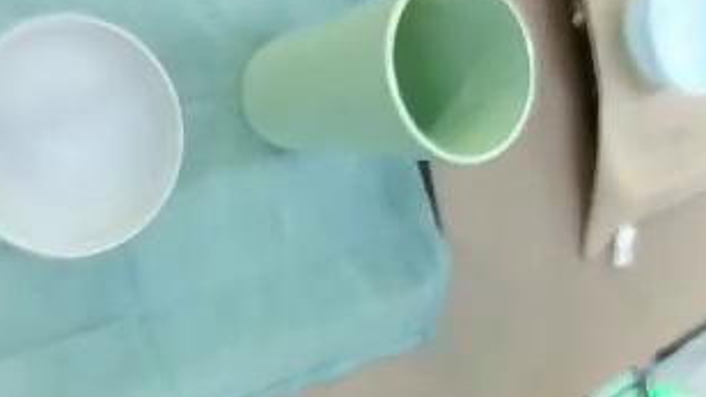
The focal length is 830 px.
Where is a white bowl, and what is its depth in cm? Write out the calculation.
Location: (65, 136)
Edge pixels: (64, 12), (64, 258)
Size in pixels = 258 - 12 = 246 px
Physical size ≈ 12.5 cm
Depth = focal length × physical size / size in pixels = 830 × 12.5 / 246 = 42.2 cm
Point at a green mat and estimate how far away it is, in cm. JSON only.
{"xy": [88, 310], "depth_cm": 43.9}
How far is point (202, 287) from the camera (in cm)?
47.8
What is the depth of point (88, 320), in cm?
43.9
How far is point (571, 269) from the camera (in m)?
0.738
